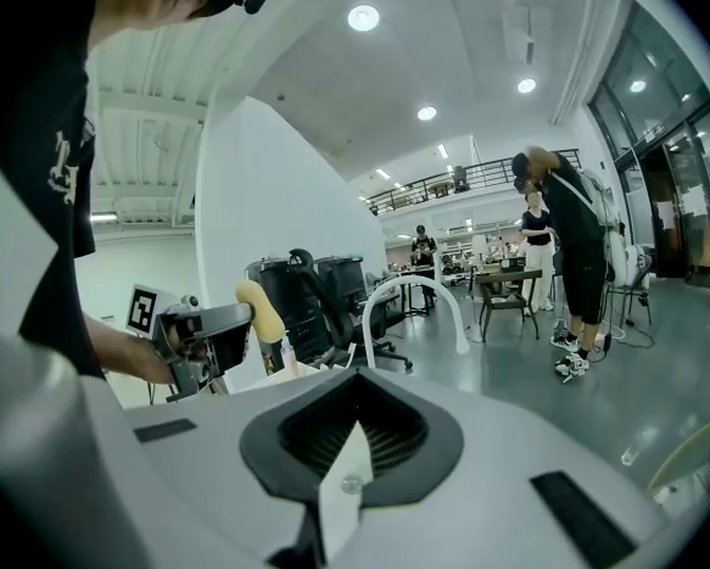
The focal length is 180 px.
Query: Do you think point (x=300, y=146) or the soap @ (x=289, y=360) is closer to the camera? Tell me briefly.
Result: The soap @ (x=289, y=360), by the look of it.
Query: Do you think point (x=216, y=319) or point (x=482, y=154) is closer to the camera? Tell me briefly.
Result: Point (x=216, y=319), by the look of it.
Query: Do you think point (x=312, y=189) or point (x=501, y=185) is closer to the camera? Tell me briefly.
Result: Point (x=312, y=189), by the look of it.
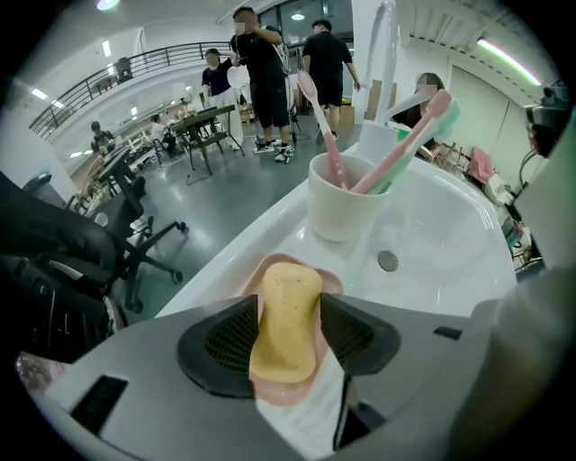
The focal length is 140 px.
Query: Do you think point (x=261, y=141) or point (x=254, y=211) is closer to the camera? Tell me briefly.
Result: Point (x=254, y=211), by the look of it.
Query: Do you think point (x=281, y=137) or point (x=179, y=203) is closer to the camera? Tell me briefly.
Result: Point (x=179, y=203), by the look of it.
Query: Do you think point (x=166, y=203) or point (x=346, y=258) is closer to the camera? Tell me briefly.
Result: Point (x=346, y=258), by the look of it.
